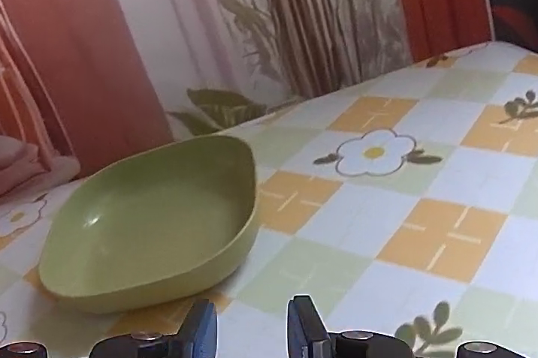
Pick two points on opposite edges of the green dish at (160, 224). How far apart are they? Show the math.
True size ≈ 14.6 cm
Edge pixels: (41, 254), (256, 201)
Apparent size = √((256 - 41)² + (254 - 201)²) = 221 px
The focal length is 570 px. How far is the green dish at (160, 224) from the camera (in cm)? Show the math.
Depth = focal length × true size / apparent size = 570 × 14.6 / 221 = 37.7 cm
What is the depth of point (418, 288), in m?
0.274
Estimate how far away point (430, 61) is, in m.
0.477
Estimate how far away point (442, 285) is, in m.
0.270
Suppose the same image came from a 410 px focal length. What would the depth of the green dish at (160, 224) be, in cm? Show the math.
Depth = focal length × true size / apparent size = 410 × 14.6 / 221 = 27.1 cm
